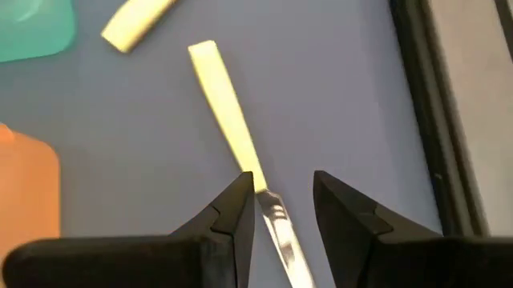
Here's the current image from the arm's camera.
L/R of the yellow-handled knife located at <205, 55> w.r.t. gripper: Left.
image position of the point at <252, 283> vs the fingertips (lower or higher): Lower.
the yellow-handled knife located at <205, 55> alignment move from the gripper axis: Left: 45mm; up: 50mm.
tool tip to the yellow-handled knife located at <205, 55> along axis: 93mm.
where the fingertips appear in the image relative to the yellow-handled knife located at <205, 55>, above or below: Below.
